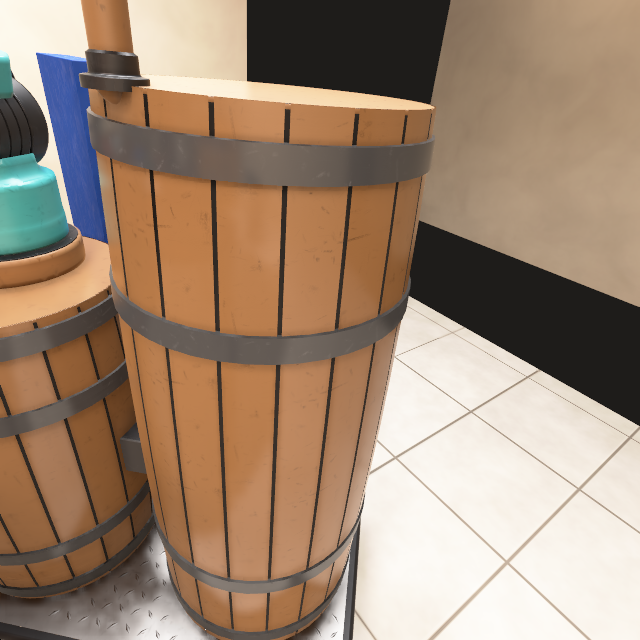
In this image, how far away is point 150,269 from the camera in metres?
0.40

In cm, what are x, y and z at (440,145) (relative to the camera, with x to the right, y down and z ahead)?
(94.2, -136.4, 328.9)

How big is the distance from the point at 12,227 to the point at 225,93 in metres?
0.42

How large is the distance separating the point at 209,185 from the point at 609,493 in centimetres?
151.5

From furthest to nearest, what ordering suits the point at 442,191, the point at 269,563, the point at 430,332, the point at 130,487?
the point at 442,191, the point at 430,332, the point at 130,487, the point at 269,563

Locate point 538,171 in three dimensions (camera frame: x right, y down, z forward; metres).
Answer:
(1.431, -0.972, 2.754)

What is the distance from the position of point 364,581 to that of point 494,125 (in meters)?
2.95

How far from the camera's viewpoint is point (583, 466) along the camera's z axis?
54.40 inches

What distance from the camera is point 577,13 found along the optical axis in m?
2.38

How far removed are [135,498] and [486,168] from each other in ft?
10.09

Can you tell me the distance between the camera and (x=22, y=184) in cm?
57.2

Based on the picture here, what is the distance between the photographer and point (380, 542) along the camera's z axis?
109.7 centimetres

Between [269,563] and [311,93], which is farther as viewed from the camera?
[269,563]

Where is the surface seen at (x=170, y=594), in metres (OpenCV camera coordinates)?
(-0.286, 0.524, 0.803)

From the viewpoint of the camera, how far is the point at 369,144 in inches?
13.66

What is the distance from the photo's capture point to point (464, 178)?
3193mm

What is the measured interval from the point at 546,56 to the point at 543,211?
36.12 inches

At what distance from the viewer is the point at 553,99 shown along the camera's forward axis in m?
2.58

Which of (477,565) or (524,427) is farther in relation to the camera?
(524,427)

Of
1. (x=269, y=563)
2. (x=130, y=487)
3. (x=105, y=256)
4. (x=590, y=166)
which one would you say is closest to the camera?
(x=269, y=563)

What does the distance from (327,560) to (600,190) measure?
2.73 metres

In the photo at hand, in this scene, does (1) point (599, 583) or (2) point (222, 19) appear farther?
(2) point (222, 19)

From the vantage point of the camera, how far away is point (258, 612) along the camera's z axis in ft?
2.21
